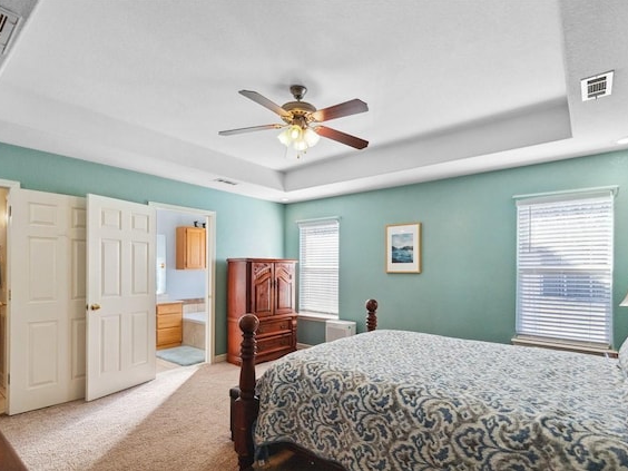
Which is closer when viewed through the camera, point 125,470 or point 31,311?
point 125,470

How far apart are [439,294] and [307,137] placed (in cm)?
274

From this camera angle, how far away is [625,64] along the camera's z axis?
6.40ft

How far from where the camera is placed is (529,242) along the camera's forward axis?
3870mm

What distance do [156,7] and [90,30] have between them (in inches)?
20.1

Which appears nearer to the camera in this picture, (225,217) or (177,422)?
(177,422)

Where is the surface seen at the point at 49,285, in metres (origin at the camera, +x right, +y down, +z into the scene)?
(-2.56, 0.49, 3.62)

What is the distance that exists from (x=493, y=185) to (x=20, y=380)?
202 inches

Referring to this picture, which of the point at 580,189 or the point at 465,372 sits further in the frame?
the point at 580,189

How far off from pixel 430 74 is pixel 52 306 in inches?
157

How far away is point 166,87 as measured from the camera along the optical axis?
2866 millimetres

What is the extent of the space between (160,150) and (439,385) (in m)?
3.45

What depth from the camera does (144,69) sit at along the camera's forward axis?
8.54 ft

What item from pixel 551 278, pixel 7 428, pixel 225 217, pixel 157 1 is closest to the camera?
pixel 157 1

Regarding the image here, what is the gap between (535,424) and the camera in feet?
4.91

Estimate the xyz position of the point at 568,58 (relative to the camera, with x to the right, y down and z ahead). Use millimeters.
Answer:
(1376, -957, 1937)

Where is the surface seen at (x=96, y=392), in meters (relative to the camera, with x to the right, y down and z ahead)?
(-2.17, 1.57, 3.73)

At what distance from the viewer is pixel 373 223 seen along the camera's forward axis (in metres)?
5.19

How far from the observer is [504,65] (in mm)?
2462

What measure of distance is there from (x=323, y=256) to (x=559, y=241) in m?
3.17

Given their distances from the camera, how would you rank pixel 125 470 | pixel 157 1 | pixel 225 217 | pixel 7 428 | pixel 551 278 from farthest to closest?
pixel 225 217, pixel 551 278, pixel 7 428, pixel 125 470, pixel 157 1

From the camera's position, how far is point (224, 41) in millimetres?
2267

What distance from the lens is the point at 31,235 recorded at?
351 centimetres
